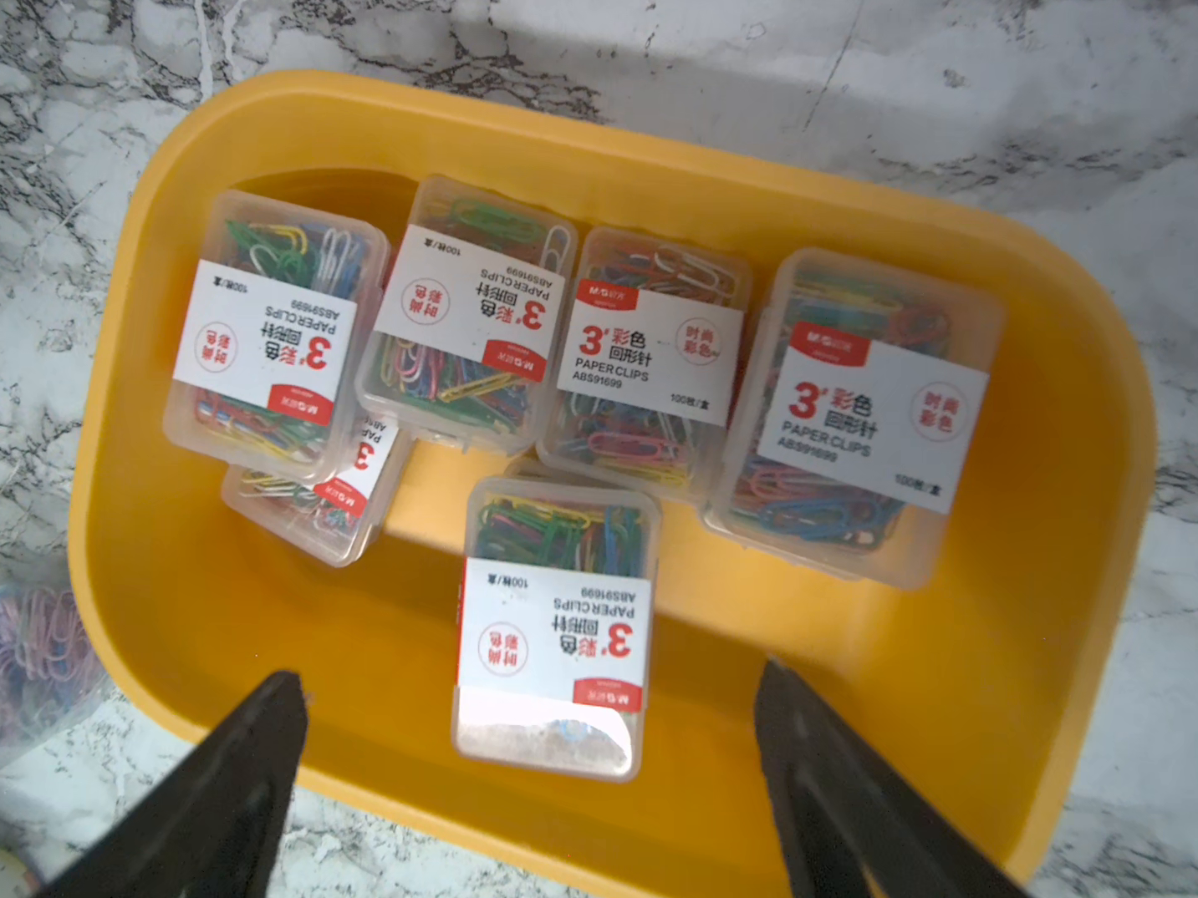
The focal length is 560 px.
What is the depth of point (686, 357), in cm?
16.0
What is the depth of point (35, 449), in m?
0.227
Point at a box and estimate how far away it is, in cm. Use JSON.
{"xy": [1054, 640], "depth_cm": 12.9}
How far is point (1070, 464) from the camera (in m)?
0.132
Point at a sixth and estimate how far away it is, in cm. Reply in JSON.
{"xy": [313, 500], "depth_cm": 17.9}
